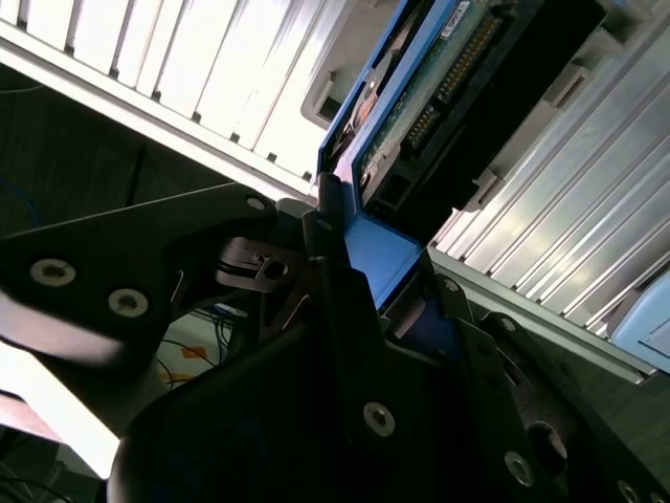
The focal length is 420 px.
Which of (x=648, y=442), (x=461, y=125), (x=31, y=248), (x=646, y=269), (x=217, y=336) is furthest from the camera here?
(x=648, y=442)

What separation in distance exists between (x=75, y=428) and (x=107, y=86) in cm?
39.4

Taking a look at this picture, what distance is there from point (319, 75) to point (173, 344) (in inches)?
51.71

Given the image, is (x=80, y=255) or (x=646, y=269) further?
(x=646, y=269)

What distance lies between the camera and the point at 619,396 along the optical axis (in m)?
1.772

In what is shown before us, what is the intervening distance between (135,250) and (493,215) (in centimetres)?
42.0

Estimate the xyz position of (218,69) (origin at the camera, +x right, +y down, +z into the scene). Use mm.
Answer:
(-104, -161, 371)

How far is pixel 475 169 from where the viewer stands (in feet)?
0.395

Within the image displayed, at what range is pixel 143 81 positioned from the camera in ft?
1.232

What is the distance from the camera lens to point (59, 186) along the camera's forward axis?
51.60 inches

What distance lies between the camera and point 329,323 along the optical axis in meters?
0.081

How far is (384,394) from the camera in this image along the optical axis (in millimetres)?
72

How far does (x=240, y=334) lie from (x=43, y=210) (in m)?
0.776

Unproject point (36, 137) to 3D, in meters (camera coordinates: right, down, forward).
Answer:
(-0.897, -0.334, 1.233)

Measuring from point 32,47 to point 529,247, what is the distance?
20.63 inches

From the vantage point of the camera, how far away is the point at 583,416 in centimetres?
9.7

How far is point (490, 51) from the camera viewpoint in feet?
0.351

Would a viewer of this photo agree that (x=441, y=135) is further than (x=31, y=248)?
Yes

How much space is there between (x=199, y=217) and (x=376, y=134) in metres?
0.088

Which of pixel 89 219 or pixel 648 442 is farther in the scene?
pixel 648 442

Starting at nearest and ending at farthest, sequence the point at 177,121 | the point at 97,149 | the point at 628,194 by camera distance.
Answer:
1. the point at 177,121
2. the point at 628,194
3. the point at 97,149

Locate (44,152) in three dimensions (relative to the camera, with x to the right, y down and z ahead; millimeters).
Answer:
(-887, -295, 1255)

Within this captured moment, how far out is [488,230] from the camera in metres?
0.451
